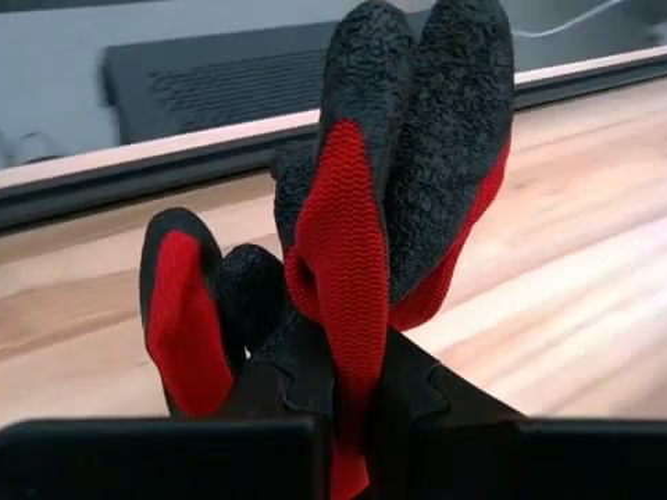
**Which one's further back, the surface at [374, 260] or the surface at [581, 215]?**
the surface at [581, 215]

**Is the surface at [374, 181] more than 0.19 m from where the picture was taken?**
no

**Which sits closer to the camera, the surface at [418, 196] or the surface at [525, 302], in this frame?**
the surface at [418, 196]

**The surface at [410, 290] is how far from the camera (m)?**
0.095 m

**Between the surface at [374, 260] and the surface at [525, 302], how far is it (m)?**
0.304 m

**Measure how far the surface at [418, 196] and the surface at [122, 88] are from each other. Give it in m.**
0.477 m

